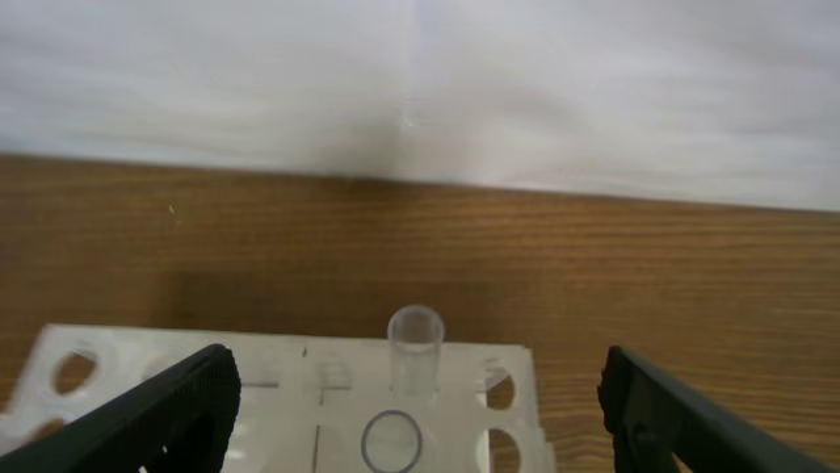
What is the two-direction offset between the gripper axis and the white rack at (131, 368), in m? left 0.103, down 0.038
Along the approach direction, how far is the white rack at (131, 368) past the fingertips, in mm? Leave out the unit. 37
